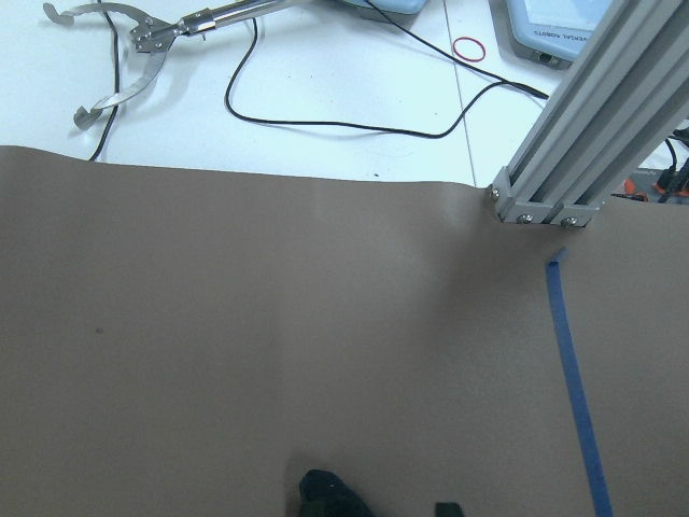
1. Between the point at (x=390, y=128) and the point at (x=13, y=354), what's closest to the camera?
point at (x=13, y=354)
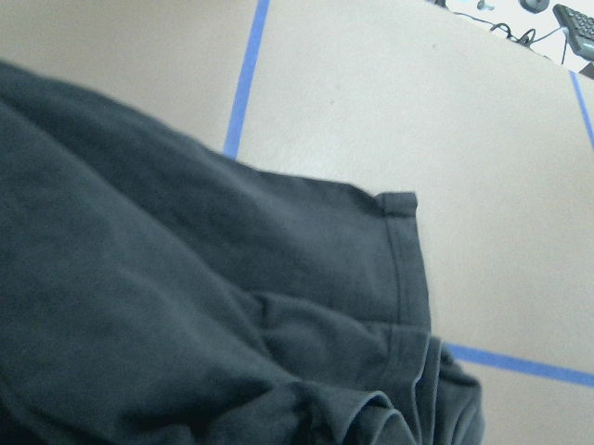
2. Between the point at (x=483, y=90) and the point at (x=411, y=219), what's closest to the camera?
point at (x=411, y=219)
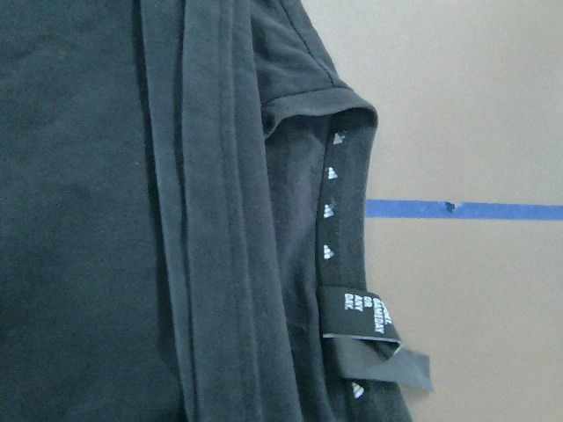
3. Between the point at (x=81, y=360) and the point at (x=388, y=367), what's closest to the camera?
point at (x=81, y=360)
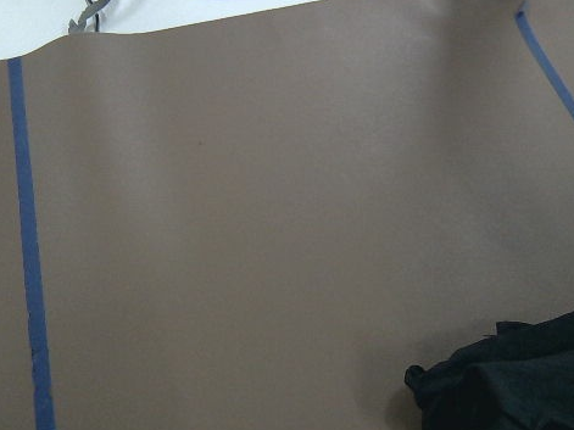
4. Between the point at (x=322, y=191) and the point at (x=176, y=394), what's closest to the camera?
point at (x=176, y=394)
